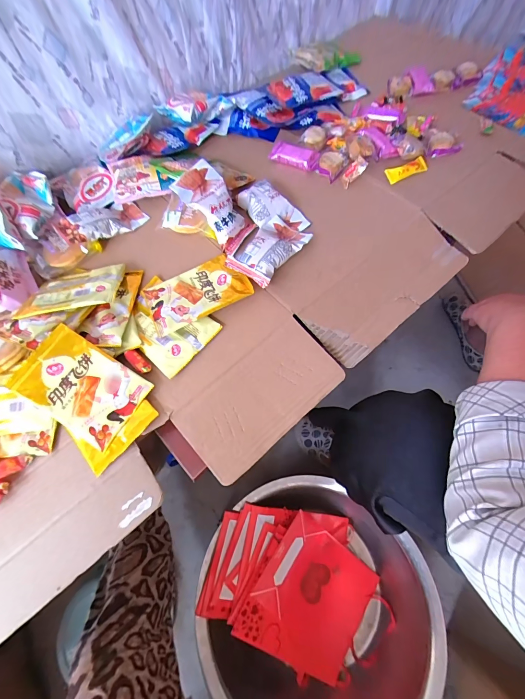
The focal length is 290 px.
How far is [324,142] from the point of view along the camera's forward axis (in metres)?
0.528

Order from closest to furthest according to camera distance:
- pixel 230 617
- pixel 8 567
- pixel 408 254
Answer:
pixel 8 567
pixel 408 254
pixel 230 617

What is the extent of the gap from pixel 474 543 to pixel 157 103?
814mm

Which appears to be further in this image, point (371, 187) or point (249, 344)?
point (371, 187)

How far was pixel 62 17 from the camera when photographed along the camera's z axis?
0.434 metres

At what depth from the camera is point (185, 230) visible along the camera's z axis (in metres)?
0.488

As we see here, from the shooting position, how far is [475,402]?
11.73 inches

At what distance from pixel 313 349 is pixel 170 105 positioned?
544mm

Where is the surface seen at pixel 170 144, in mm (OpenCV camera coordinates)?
(-177, -395, 558)

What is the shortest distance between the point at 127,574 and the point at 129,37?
35.74 inches

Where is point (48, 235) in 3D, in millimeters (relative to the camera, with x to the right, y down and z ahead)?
(-362, -193, 492)

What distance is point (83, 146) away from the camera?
21.69 inches

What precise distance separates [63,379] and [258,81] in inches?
30.40

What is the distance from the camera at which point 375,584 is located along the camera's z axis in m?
0.662

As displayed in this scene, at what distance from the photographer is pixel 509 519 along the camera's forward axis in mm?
218

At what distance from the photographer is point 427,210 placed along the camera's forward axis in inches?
18.59

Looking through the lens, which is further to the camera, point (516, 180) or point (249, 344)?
point (516, 180)

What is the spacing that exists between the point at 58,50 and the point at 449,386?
3.540 ft

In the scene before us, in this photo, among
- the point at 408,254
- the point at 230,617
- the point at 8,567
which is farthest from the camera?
the point at 230,617

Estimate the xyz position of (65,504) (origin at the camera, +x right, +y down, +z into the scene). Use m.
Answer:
(-0.243, 0.191, 0.357)

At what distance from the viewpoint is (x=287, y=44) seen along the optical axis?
0.652m

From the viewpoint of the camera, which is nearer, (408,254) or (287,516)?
(408,254)

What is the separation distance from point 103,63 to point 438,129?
60.2cm
